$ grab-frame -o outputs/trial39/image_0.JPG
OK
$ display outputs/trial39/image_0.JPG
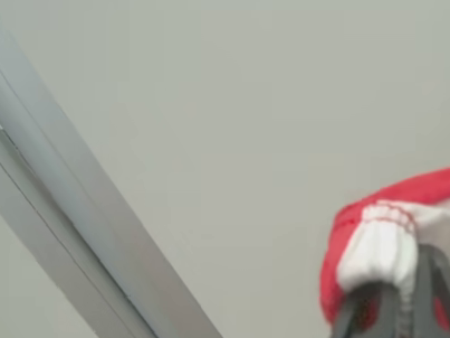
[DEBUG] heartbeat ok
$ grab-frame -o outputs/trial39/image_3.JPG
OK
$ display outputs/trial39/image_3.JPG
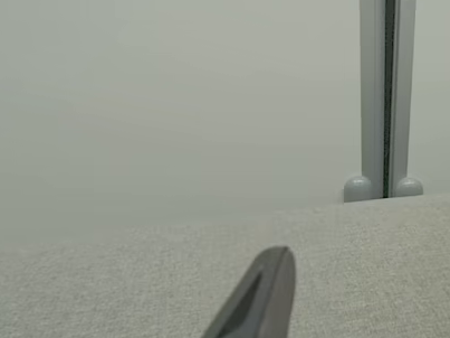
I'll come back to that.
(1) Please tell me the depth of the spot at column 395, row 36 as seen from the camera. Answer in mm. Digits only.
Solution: 657
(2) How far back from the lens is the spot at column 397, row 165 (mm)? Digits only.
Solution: 723
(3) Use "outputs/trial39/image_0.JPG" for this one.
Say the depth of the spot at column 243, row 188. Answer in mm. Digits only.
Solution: 499
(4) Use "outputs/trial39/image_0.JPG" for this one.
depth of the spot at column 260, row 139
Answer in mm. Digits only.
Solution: 515
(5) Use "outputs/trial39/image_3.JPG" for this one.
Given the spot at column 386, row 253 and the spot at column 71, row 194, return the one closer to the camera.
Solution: spot at column 386, row 253
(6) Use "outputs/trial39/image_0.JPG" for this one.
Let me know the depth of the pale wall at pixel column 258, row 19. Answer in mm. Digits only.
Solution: 534
